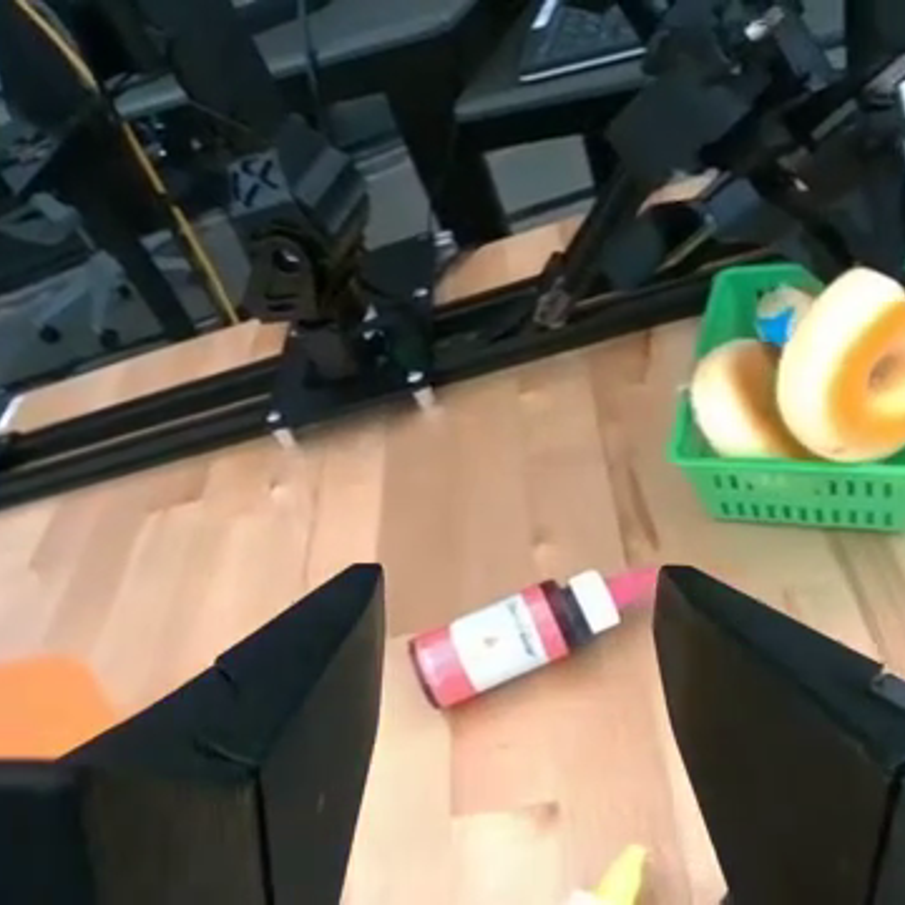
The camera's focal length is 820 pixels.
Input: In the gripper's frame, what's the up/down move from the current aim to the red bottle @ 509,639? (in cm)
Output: Roughly 14.8cm down.
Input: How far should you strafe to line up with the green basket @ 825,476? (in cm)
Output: Maybe 16.0cm to the right.
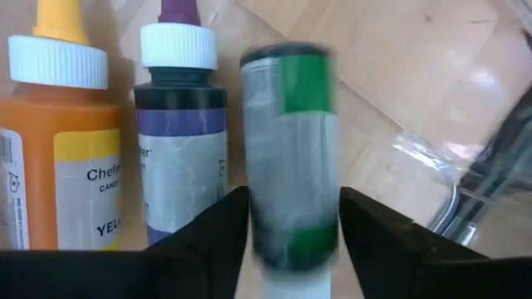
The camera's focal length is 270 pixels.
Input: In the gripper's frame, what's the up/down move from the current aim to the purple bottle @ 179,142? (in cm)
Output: Roughly 2.7cm up.
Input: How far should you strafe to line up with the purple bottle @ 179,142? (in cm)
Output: Maybe 4.1cm to the left.
